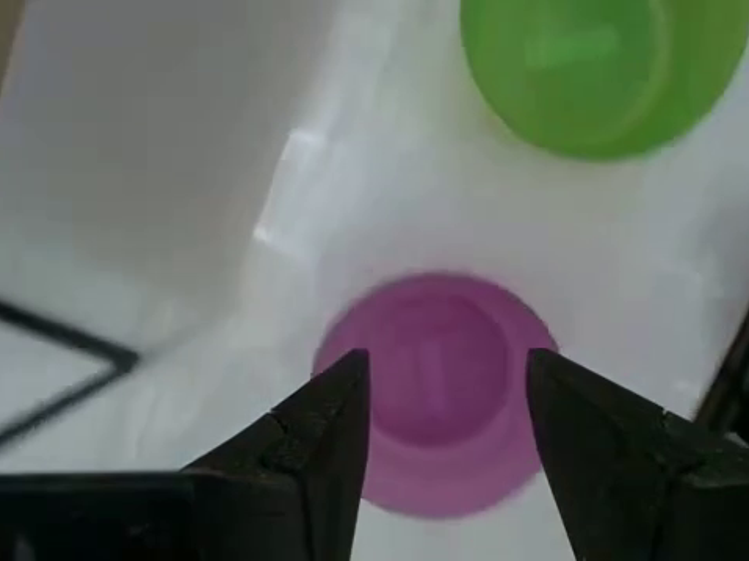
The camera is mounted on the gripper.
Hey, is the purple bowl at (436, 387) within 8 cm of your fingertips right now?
No.

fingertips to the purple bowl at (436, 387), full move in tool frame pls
0.8 cm to the right, 9.0 cm down, 14.1 cm forward.

